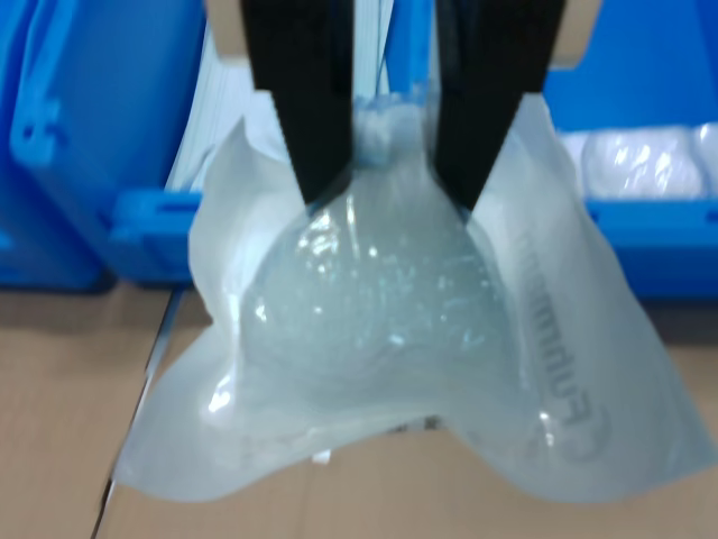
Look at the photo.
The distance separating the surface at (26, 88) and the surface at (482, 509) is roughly 227 millimetres.
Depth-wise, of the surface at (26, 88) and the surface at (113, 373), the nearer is the surface at (26, 88).
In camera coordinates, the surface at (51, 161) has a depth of 245 millimetres.
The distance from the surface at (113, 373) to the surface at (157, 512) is 70 millimetres.
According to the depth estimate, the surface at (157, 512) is 270 millimetres from the camera.
